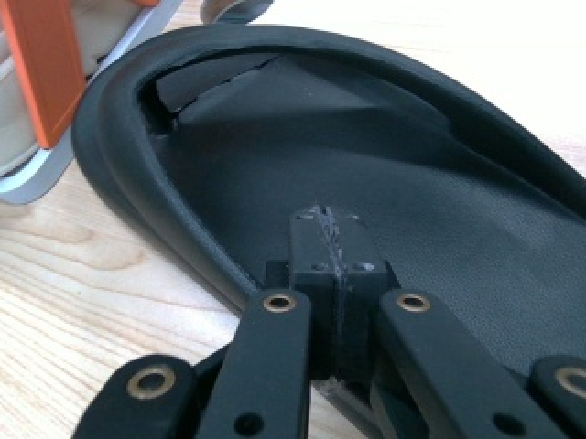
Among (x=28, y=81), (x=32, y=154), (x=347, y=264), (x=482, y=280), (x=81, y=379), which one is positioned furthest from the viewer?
(x=32, y=154)

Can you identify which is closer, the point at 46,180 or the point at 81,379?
the point at 81,379

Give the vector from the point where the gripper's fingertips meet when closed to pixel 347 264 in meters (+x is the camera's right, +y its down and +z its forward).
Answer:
(0.003, 0.003, -0.030)

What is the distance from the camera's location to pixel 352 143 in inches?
6.74

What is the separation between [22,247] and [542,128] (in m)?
0.242

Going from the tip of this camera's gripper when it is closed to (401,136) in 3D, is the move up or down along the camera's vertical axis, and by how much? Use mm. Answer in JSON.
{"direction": "up", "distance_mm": 41}

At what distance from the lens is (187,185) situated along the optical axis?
0.597 ft

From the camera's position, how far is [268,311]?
2.78 inches

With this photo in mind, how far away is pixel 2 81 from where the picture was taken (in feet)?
0.601

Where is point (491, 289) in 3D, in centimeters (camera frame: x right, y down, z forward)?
(5.9, 2.1, 11.7)

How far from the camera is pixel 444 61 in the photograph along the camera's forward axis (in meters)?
0.181

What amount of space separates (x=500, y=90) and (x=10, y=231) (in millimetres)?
246

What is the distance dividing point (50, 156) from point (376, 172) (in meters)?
0.166

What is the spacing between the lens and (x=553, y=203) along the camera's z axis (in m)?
0.125

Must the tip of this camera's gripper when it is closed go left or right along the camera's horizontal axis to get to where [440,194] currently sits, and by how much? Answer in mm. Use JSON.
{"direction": "right", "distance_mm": 46}

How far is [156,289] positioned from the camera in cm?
16.8

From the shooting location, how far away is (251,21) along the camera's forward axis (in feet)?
0.759

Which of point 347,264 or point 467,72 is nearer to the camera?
point 347,264

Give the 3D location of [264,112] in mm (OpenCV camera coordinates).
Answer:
(-13, -50, 186)

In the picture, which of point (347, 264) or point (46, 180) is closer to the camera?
point (347, 264)

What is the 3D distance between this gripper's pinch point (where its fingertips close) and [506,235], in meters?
0.061

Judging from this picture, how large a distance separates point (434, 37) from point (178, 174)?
5.42 inches

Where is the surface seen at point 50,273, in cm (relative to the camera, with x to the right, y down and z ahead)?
(-11.4, 2.6, 18.6)

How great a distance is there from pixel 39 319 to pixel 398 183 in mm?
167

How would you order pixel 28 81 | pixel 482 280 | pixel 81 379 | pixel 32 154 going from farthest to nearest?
pixel 32 154
pixel 28 81
pixel 81 379
pixel 482 280

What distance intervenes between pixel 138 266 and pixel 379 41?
0.157 meters

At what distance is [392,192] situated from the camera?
15.7cm
